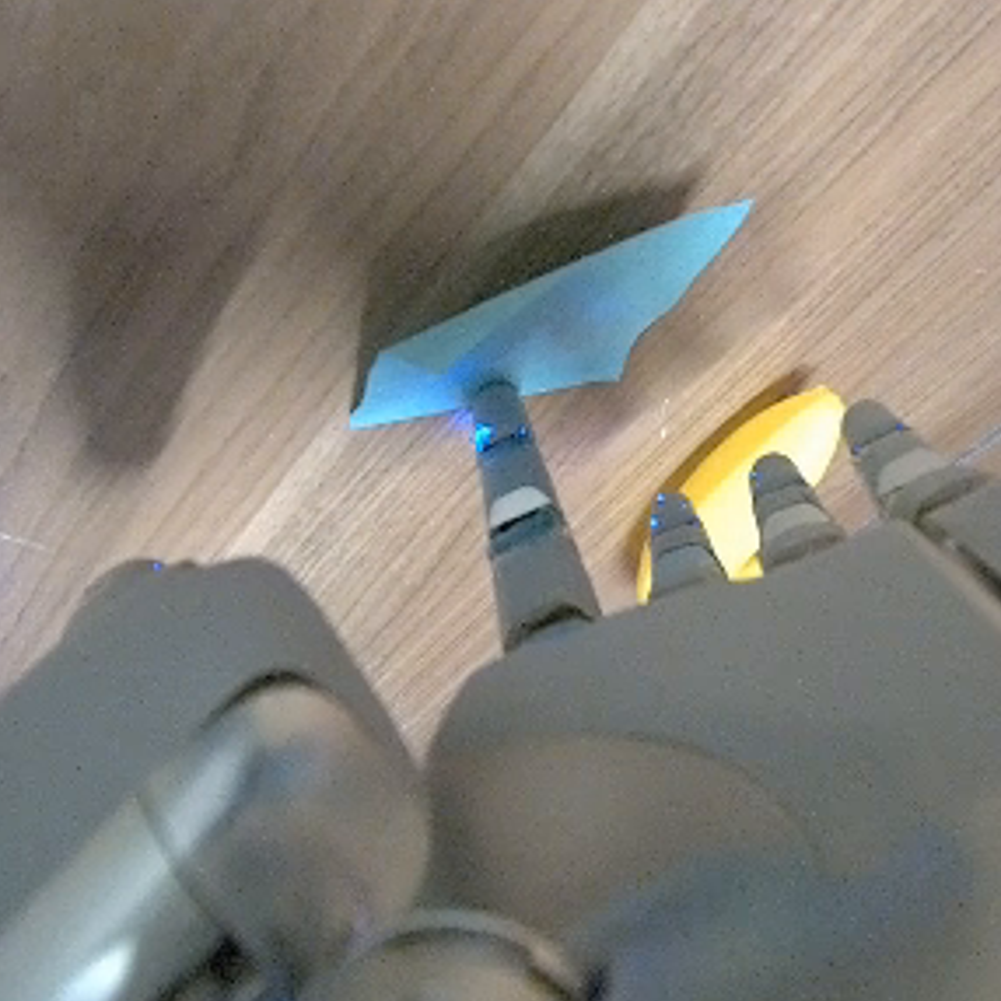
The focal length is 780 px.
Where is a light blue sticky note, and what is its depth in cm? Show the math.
Pixel: (547, 341)
Edge pixels: (352, 426), (698, 275)
Size in the image = √((698 - 352)² + (426 - 275)²) = 378 px
True size ≈ 9.4 cm
Distance = focal length × true size / size in the image = 780 × 9.4 / 378 = 19.4 cm
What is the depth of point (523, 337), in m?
0.189
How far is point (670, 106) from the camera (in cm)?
15.6
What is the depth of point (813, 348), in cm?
25.9
